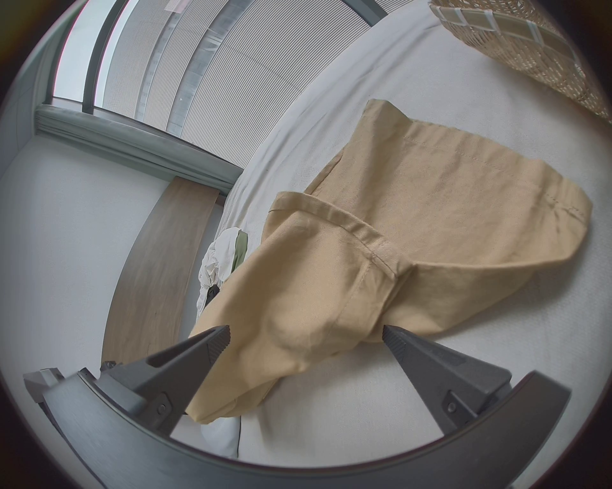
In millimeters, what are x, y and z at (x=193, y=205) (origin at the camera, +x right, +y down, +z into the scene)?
(-803, -285, 1033)

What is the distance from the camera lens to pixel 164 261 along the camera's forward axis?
0.764 meters

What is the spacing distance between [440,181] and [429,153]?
3.1 centimetres

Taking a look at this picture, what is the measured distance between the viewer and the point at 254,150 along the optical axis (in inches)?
42.72

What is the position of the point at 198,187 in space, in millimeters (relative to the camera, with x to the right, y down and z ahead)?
(-837, -454, 1120)

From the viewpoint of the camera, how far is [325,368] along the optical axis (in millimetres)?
131

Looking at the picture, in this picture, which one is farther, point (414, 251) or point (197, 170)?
point (197, 170)

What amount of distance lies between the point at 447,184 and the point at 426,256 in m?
0.056

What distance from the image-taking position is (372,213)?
135 mm

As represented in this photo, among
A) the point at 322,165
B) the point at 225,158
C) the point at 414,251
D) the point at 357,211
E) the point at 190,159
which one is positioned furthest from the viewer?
the point at 225,158

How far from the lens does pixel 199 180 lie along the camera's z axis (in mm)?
1092

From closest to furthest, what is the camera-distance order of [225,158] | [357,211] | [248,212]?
[357,211] < [248,212] < [225,158]

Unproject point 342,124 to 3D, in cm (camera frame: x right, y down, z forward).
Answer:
(6.2, -19.7, 23.0)

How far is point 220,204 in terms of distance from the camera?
1.216 meters

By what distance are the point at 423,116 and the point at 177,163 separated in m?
1.389

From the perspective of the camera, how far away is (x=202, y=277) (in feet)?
1.602

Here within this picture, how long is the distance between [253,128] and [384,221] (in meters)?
1.205

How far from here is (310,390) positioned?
0.437 feet

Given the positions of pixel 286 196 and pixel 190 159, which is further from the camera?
pixel 190 159

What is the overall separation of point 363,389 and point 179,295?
97.5 centimetres

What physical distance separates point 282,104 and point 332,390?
1255 mm

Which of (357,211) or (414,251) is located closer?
(414,251)

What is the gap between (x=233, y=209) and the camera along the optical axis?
72.3cm
